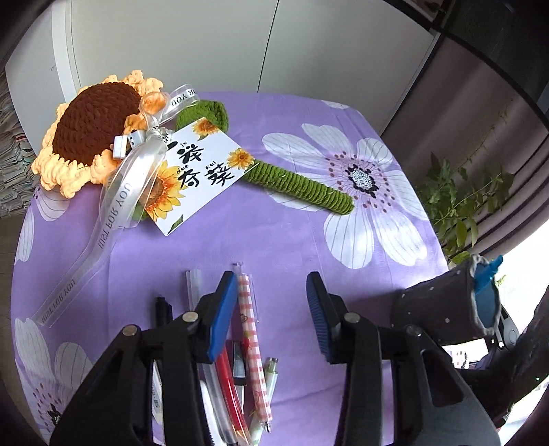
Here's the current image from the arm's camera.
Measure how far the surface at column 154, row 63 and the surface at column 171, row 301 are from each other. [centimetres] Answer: 54.2
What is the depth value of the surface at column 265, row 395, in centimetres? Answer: 11.1
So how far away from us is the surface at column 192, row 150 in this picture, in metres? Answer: 0.184
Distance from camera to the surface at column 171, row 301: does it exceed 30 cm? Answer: nope
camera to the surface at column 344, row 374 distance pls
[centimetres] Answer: 14.0
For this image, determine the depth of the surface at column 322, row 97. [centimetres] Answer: 56.8
